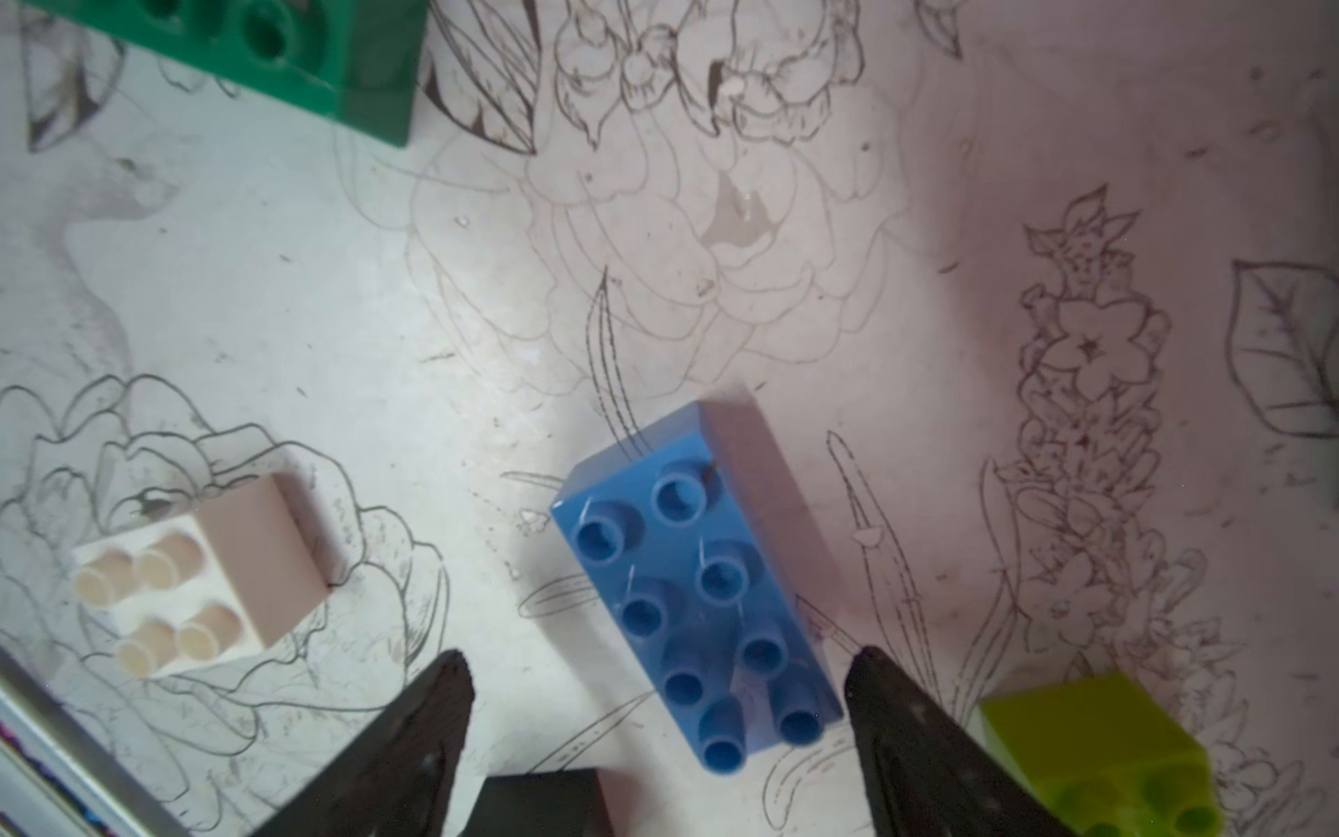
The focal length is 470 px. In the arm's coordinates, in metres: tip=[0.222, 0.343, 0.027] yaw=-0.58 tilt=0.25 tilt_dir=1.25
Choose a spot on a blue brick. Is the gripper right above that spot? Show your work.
Blue brick: pixel (653, 521)
Where the gripper would land: (661, 677)
Gap right in the picture: about -0.002 m
Gap up in the picture: about 0.034 m
Picture right, in the arm's axes = (cos(yaw), sin(yaw)) = (cos(-0.58), sin(-0.58)) = (0.836, -0.548)
Picture up, in the arm's axes = (-sin(yaw), cos(yaw)) = (0.548, 0.836)
Move = gap right * picture right + gap up * picture up = -0.002 * (0.836, -0.548) + 0.034 * (0.548, 0.836) = (0.017, 0.030) m
New position = tip + move = (0.222, 0.343) + (0.017, 0.030) = (0.239, 0.373) m
Length of the move = sqrt(0.017^2 + 0.030^2) = 0.034 m
Lined up (within 0.02 m)? 0.034 >= 0.02, so no
